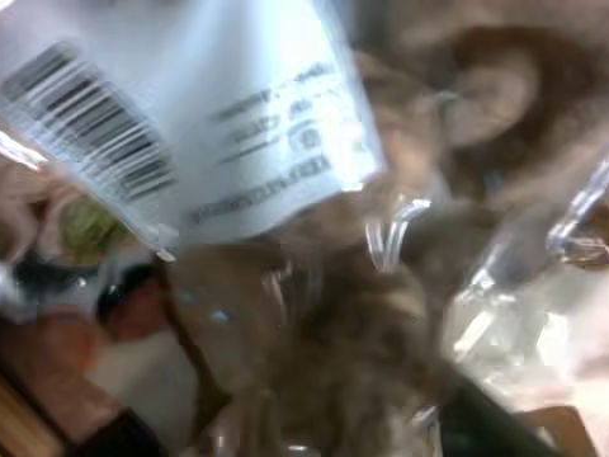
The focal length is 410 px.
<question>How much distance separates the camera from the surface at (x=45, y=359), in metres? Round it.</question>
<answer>0.12 m</answer>
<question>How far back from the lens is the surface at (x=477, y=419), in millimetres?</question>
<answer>67 mm</answer>
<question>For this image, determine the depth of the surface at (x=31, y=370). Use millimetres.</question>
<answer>119 mm</answer>
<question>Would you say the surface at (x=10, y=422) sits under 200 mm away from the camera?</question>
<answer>yes</answer>
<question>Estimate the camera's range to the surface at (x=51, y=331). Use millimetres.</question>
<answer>116 mm</answer>
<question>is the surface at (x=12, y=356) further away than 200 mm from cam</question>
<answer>no</answer>
